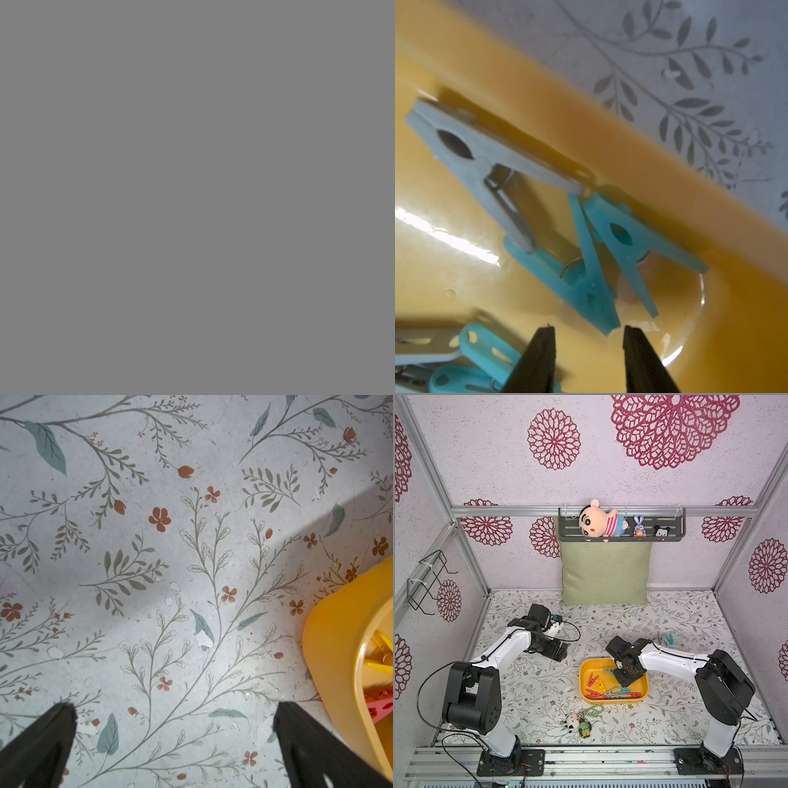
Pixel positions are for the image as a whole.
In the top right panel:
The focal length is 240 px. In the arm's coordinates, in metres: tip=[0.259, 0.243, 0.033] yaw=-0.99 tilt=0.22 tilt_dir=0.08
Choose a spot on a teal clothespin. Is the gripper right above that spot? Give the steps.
Teal clothespin: pixel (582, 289)
Going straight down, the gripper lands at: (586, 314)
Gap right in the picture ≈ -0.003 m
Gap up in the picture ≈ 0.021 m
Picture right, in the arm's axes = (cos(yaw), sin(yaw)) = (cos(-0.99), sin(-0.99)) = (0.549, -0.836)
Picture up, in the arm's axes = (-sin(yaw), cos(yaw)) = (0.836, 0.549)
Move = gap right * picture right + gap up * picture up = -0.003 * (0.549, -0.836) + 0.021 * (0.836, 0.549) = (0.016, 0.014) m
Goal = tip + move = (0.259, 0.243) + (0.016, 0.014) = (0.275, 0.257) m
Length of the move = sqrt(0.016^2 + 0.014^2) = 0.021 m
Lined up (within 0.02 m)? 0.021 >= 0.02, so no
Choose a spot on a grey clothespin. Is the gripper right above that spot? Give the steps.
Grey clothespin: pixel (477, 157)
Going straight down, the gripper lands at: (586, 314)
Gap right in the picture ≈ -0.035 m
Gap up in the picture ≈ 0.067 m
Picture right, in the arm's axes = (cos(yaw), sin(yaw)) = (cos(-0.99), sin(-0.99)) = (0.549, -0.836)
Picture up, in the arm's axes = (-sin(yaw), cos(yaw)) = (0.836, 0.549)
Move = gap right * picture right + gap up * picture up = -0.035 * (0.549, -0.836) + 0.067 * (0.836, 0.549) = (0.037, 0.066) m
Goal = tip + move = (0.259, 0.243) + (0.037, 0.066) = (0.296, 0.309) m
Length of the move = sqrt(0.037^2 + 0.066^2) = 0.076 m
Lined up (within 0.02 m)? 0.076 >= 0.02, so no
